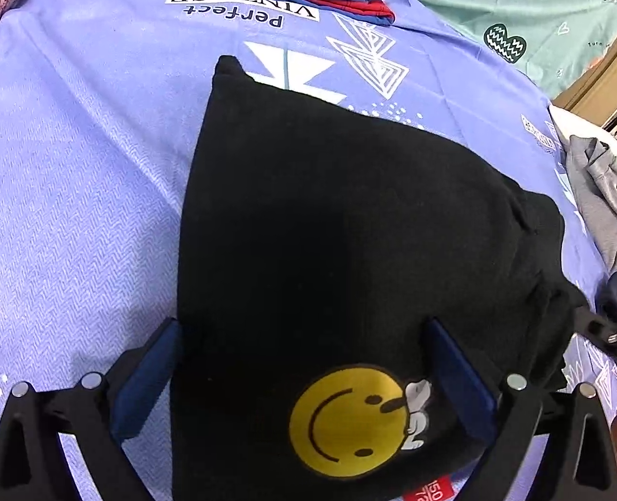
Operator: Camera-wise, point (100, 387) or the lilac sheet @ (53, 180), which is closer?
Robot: Point (100, 387).
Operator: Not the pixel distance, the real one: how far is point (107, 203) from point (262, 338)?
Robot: 0.11m.
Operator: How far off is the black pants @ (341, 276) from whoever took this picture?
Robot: 0.12m.
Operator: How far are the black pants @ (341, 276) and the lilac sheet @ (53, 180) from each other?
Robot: 0.17m.
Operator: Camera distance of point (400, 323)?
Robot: 0.11m.
